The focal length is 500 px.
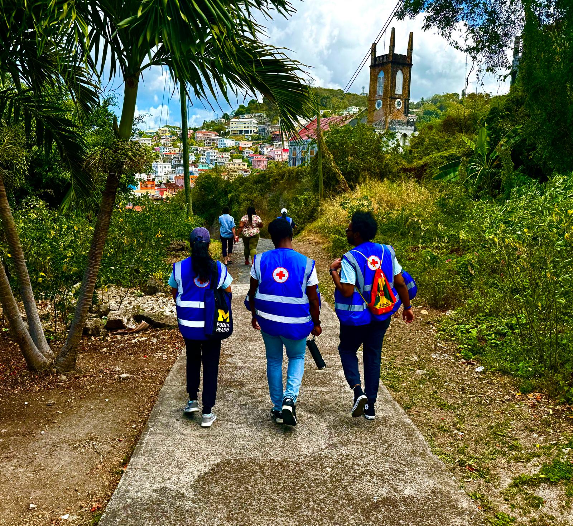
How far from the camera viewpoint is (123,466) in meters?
3.58

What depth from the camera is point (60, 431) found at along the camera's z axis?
403 cm

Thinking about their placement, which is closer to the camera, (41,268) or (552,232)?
(552,232)

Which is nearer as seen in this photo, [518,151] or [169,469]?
[169,469]

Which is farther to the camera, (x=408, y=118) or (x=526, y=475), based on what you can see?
(x=408, y=118)

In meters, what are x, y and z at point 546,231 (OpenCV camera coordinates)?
(2.25, -0.27, 4.36)

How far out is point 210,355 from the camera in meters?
4.05

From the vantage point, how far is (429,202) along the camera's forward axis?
14.8 m

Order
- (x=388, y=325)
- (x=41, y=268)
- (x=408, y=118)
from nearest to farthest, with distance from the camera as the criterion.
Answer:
(x=388, y=325)
(x=41, y=268)
(x=408, y=118)

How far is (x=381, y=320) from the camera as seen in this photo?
4.06 meters

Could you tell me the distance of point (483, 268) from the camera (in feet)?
23.3

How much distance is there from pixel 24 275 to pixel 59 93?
6.40 ft

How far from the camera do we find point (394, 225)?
13.7 m

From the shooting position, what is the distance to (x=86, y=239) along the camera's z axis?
7391mm

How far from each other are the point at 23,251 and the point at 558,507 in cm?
631

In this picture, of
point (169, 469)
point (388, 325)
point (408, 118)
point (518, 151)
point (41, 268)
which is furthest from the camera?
point (408, 118)

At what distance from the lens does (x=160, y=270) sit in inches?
342

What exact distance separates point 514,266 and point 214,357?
120 inches

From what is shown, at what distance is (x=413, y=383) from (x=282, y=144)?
9.80 ft

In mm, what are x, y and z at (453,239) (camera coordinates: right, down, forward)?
(3531, -488, 10633)

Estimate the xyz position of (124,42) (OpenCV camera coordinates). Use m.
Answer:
(-1.38, -1.89, 4.30)

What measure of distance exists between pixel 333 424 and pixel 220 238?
27.8 ft

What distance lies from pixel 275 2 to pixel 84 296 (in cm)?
327
